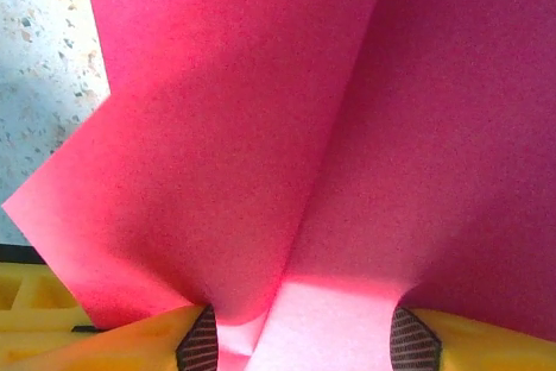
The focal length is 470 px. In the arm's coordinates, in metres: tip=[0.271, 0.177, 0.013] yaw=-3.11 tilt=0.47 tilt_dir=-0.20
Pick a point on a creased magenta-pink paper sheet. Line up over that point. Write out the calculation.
Creased magenta-pink paper sheet: pixel (378, 68)
Where the gripper would land: (322, 310)
Error right in the image ≈ 0.011 m
Error up in the image ≈ 0.052 m
Image right, in the arm's axes = (cos(yaw), sin(yaw)) = (cos(-3.11), sin(-3.11)) = (-1.000, -0.032)
Image up, in the arm's axes = (-sin(yaw), cos(yaw)) = (0.032, -1.000)
Move = error right × image right + error up × image up = 0.011 × (-1.000, -0.032) + 0.052 × (0.032, -1.000) = (-0.009, -0.052) m
Target = tip + move = (0.271, 0.177) + (-0.009, -0.052) = (0.262, 0.125) m
Length of the move = √((-0.009)² + (-0.052)²) = 0.053 m
Lined up before moving (within 0.02 m)? 0.053 ≥ 0.02, so no
